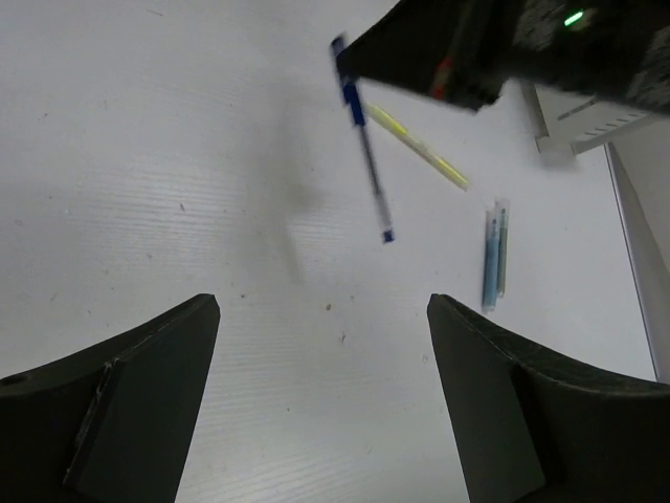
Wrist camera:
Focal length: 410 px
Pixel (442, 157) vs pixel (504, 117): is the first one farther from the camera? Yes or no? no
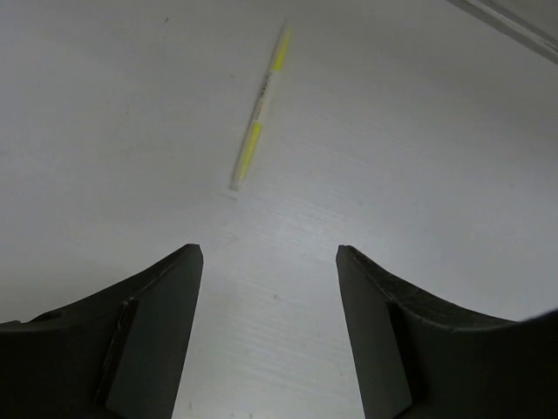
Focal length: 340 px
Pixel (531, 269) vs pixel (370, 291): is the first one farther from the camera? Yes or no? yes
